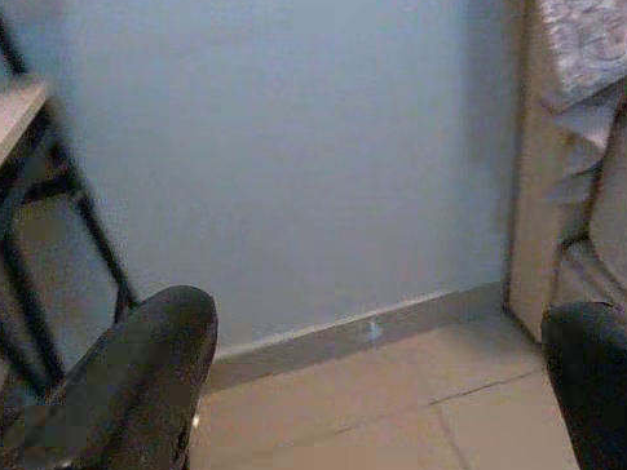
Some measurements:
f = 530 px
Tell me the depth offset from point (590, 413) to point (626, 287).
Answer: I'd say 645 mm.
Depth comparison between point (106, 249) and point (610, 30): which is farther?
Answer: Point (106, 249) is the more distant one.
Camera distance of point (414, 404)?
Answer: 981 mm, roughly.
What's the depth of point (462, 464) in this frame?
Answer: Its depth is about 868 mm.
Checking: how far is point (106, 249) from point (578, 295)?
Answer: Straight line: 758 mm.
How far away from the viewer does point (578, 295) sit?
Answer: Somewhere near 838 mm.
In the actual world, point (590, 413) is how far from point (610, 30)?
Answer: Around 678 mm.
